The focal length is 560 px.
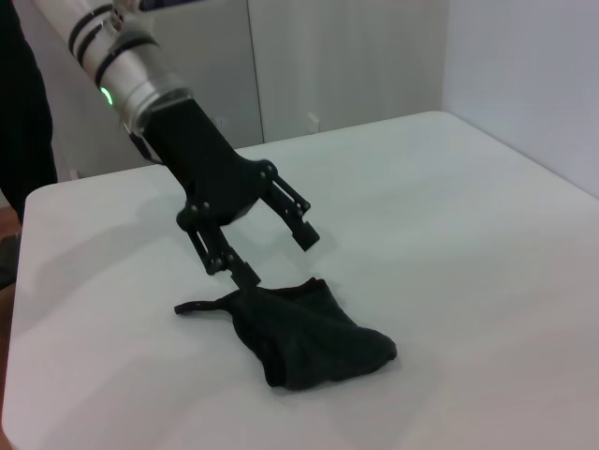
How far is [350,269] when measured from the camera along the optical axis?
1.730 feet

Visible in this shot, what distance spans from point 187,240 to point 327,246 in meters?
0.143

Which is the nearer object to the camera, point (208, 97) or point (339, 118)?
point (339, 118)

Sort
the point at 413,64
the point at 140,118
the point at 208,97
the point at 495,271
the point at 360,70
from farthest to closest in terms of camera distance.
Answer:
the point at 208,97 > the point at 360,70 > the point at 413,64 > the point at 495,271 > the point at 140,118

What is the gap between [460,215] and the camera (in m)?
0.598

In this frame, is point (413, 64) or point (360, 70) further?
point (360, 70)

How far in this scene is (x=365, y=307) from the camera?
1.581 ft

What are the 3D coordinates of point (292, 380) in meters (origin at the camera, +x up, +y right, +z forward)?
(-0.107, -0.009, 0.399)

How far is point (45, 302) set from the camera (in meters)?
0.505

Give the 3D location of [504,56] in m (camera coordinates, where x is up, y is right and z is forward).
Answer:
(0.206, 0.241, 0.695)

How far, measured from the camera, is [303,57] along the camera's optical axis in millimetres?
1652

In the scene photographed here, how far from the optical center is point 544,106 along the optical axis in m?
0.651

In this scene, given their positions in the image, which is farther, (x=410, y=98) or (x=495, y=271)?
(x=410, y=98)

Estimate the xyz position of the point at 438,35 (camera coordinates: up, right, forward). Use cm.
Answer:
(34.2, 23.8, 102.1)

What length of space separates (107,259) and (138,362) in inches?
6.04

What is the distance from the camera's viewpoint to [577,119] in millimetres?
607

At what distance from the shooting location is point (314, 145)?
0.754m

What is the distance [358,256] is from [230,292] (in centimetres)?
13.6

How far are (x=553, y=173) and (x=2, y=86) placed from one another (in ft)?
3.827

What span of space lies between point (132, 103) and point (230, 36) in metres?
1.735

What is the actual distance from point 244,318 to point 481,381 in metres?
0.183

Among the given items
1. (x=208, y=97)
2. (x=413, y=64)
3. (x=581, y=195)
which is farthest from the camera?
(x=208, y=97)

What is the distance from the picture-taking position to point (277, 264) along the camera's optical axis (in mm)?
538
